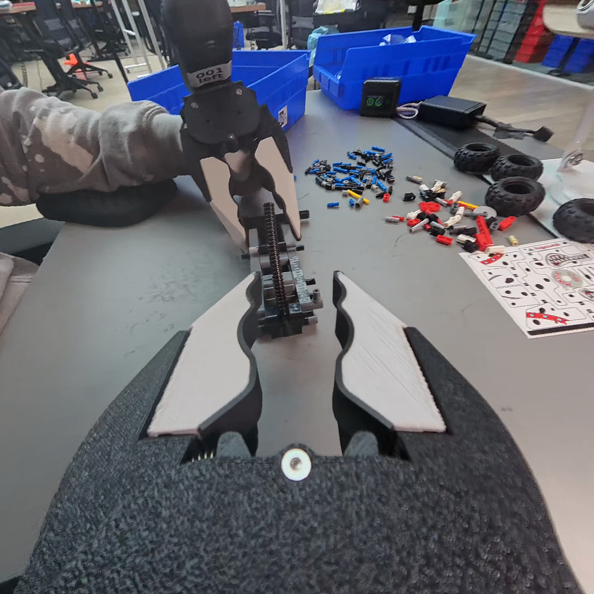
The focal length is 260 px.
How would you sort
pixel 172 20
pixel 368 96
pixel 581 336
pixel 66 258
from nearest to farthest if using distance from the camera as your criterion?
pixel 172 20, pixel 581 336, pixel 66 258, pixel 368 96

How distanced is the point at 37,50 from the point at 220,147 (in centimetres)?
499.0

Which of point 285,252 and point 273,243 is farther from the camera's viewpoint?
point 285,252

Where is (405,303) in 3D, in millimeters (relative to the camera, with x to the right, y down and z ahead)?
(99, 6, 235)

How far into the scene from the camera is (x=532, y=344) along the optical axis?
20.3 cm

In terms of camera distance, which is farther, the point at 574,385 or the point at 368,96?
the point at 368,96

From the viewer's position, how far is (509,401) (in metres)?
0.177

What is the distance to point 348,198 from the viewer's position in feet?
1.159

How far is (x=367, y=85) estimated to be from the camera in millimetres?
516

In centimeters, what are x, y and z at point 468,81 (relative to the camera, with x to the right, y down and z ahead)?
(210.5, -264.5, 316.1)

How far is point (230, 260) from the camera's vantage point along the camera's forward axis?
0.286 meters

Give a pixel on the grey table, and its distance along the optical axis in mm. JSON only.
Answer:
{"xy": [125, 292], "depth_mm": 263}

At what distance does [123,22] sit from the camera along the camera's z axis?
382.3 centimetres

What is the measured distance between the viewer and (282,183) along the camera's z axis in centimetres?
25.4

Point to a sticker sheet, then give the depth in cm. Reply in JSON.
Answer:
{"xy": [548, 285], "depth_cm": 24.0}

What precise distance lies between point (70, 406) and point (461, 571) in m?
0.249

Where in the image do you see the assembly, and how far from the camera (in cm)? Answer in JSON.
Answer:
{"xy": [284, 292], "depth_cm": 17.8}

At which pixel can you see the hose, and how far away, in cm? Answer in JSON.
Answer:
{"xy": [274, 249], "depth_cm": 18.8}

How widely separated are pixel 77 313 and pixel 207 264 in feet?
0.426

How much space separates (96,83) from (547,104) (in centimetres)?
525.3

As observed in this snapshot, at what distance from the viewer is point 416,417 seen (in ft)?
0.211
